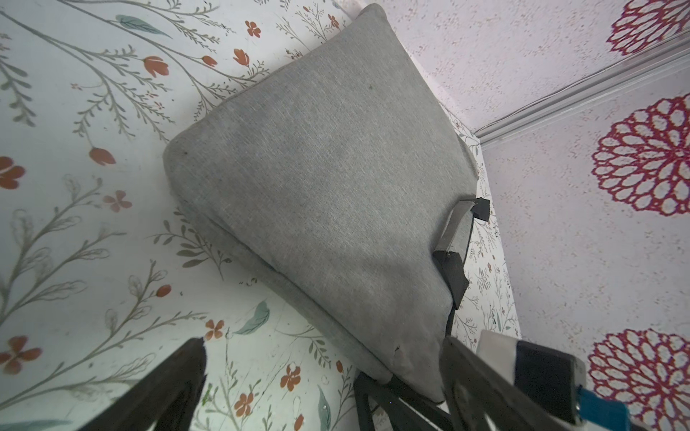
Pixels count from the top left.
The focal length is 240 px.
Prompt: does point (557, 144) sit further than 1300 mm away from the lens
(yes/no)
Response: no

Prompt: Distance of point (469, 71) from camera < 300 mm? (yes/no)
Response: no

Prompt: Which is farther from the spot the photo was taken from, point (231, 375) or point (219, 24)?
Response: point (219, 24)

Prompt: Give me the depth of point (187, 159).
Response: 138 mm

Prompt: Please tell me the depth of point (389, 140) as seen from the camera.
Response: 256 mm

Prompt: Please report the distance between the lens and point (380, 307).
Response: 194 mm

Prompt: Not the pixel distance, the real one: how far is point (231, 375) from point (380, 307)?
Response: 113 mm

